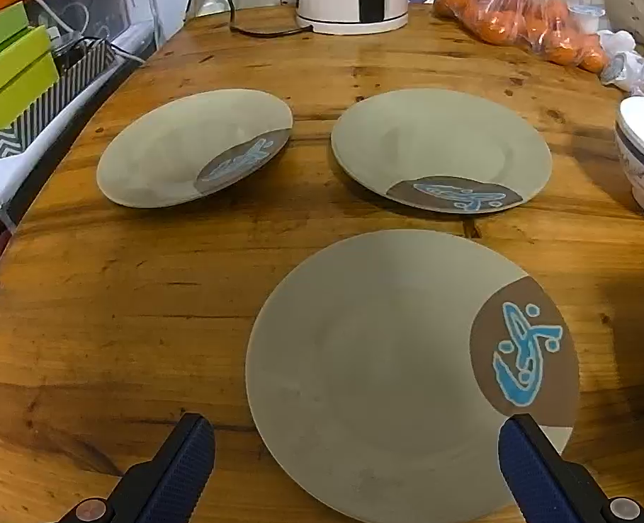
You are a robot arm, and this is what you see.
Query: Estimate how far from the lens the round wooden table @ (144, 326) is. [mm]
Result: 220mm
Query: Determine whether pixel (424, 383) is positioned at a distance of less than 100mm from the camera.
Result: no
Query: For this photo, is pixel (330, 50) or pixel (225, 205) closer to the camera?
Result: pixel (225, 205)
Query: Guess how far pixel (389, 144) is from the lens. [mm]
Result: 292mm
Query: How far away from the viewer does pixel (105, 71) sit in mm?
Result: 511mm
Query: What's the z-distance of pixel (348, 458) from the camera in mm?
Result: 161mm
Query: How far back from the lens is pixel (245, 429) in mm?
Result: 180mm
